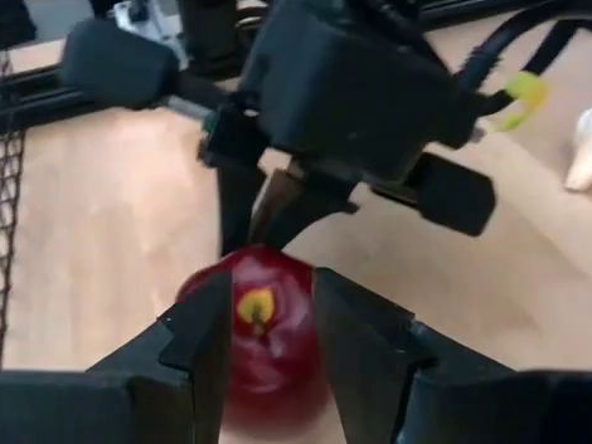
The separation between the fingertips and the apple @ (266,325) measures 1.4 cm.
